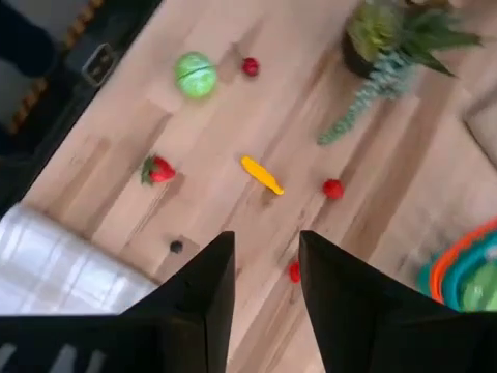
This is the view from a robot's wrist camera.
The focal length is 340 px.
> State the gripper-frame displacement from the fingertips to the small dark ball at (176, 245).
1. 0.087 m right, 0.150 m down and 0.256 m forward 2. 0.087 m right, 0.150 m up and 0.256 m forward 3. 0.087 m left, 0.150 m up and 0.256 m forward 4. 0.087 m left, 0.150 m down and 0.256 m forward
4.
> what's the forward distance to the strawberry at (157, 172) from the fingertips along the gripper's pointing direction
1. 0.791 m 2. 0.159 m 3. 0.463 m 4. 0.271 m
4.
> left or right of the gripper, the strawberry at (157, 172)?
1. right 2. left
2.
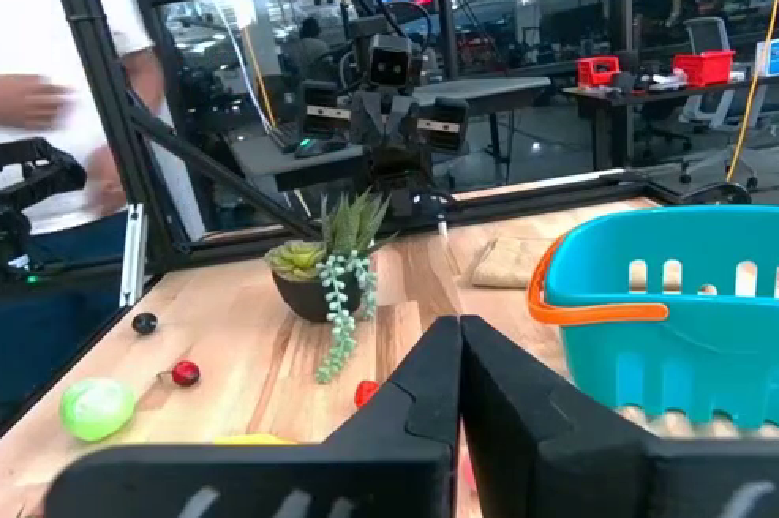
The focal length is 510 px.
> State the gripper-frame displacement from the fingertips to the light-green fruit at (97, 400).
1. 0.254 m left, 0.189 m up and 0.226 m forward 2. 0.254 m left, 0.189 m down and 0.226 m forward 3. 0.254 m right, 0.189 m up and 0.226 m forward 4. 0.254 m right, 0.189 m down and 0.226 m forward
2.
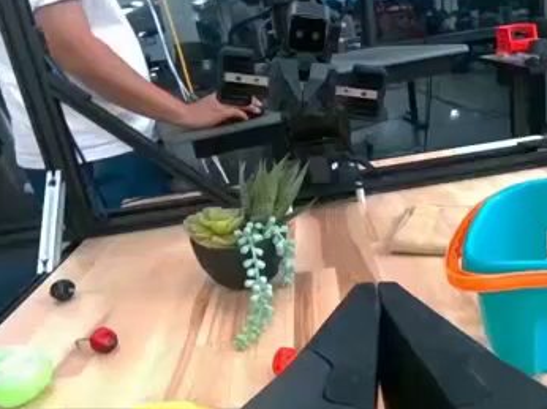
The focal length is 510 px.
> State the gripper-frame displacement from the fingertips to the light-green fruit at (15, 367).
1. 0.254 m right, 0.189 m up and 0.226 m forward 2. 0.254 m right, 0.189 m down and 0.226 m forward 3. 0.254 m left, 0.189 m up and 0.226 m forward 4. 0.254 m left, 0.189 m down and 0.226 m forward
4.
